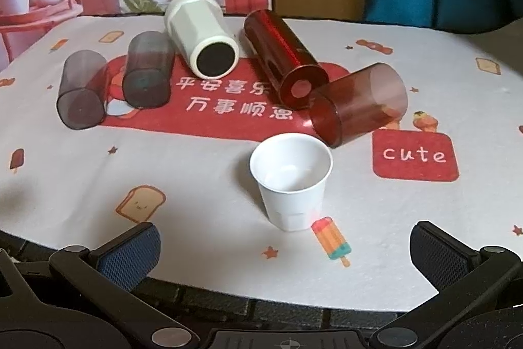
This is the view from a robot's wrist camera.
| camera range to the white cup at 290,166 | 343 mm |
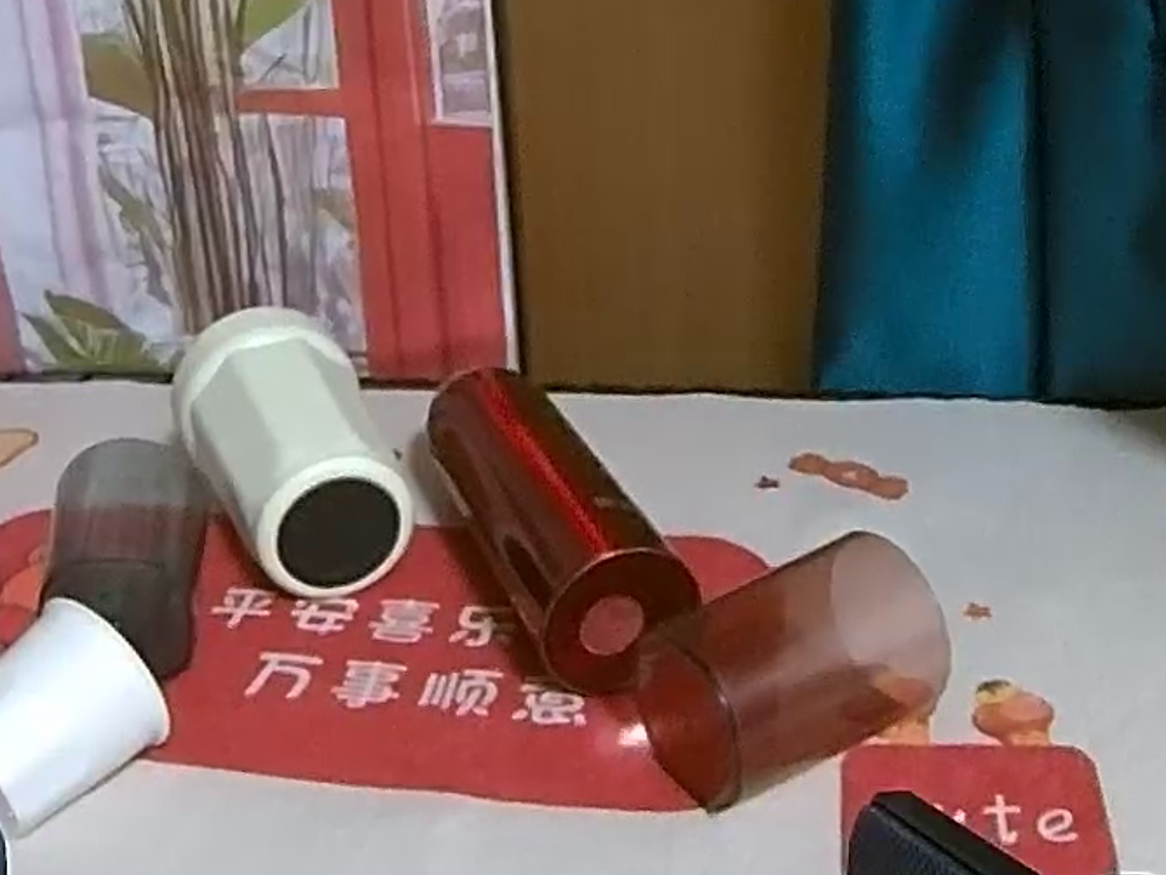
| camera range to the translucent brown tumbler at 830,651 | 408 mm |
